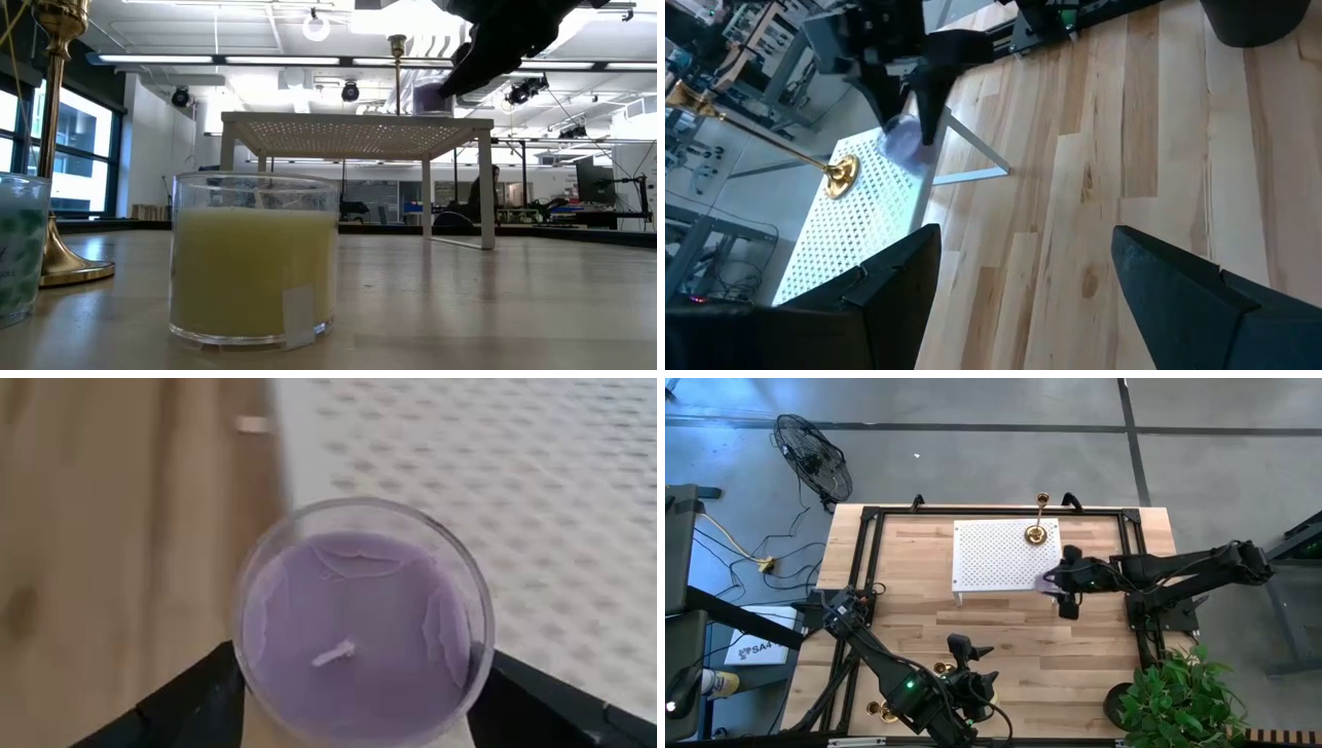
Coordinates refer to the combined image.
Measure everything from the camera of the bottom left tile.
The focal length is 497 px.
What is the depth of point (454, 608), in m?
0.102
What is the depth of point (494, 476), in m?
0.176
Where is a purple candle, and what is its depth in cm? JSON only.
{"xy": [362, 641], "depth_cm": 10.0}
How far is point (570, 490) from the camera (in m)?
0.180
